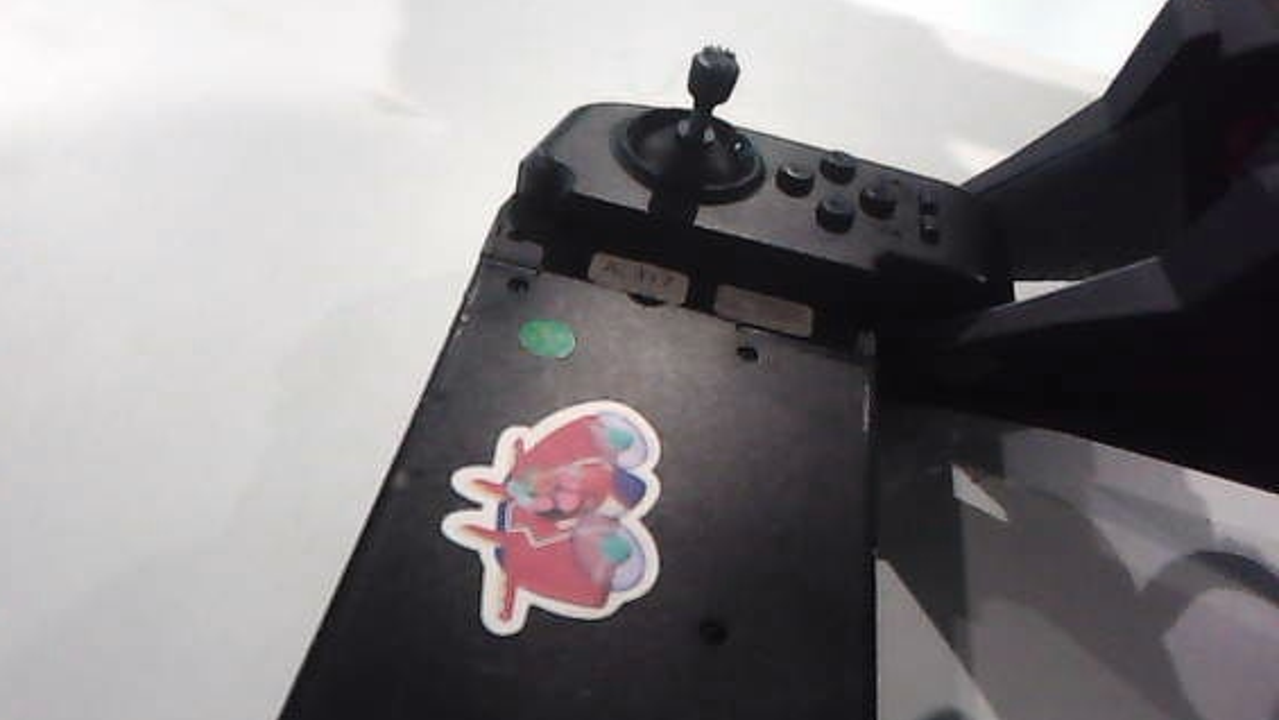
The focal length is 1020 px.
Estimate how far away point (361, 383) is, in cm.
21.0
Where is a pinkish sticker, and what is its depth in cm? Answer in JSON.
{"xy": [558, 533], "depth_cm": 15.7}
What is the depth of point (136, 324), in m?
0.208
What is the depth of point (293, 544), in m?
0.182
